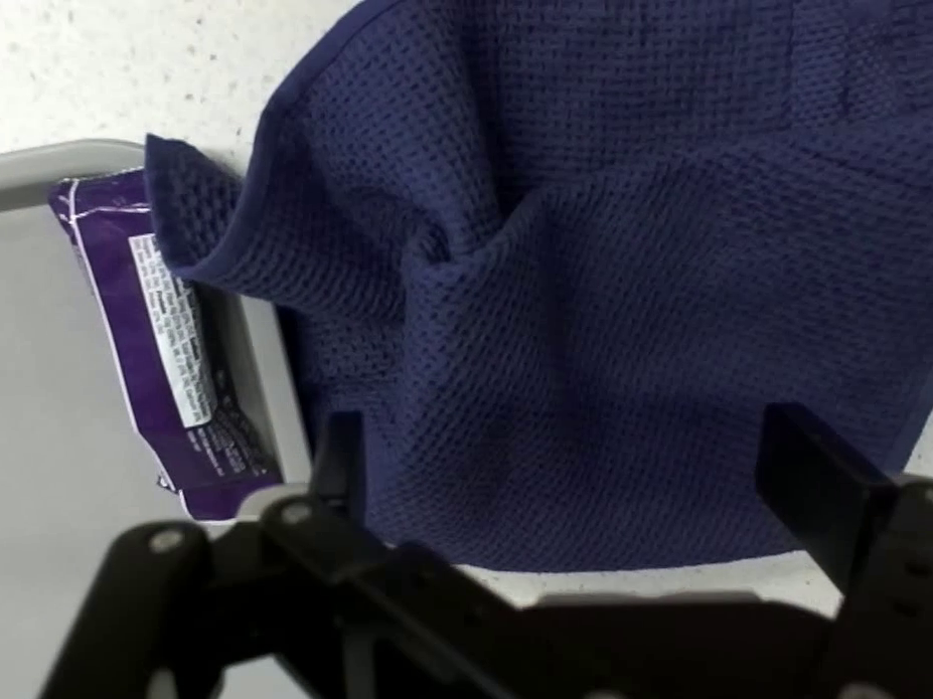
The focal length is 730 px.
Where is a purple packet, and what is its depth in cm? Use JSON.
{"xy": [191, 423], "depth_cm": 27.0}
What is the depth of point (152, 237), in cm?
24.9
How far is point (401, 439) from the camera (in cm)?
24.5
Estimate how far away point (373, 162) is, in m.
0.235
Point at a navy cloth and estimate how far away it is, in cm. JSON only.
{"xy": [607, 222], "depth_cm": 25.9}
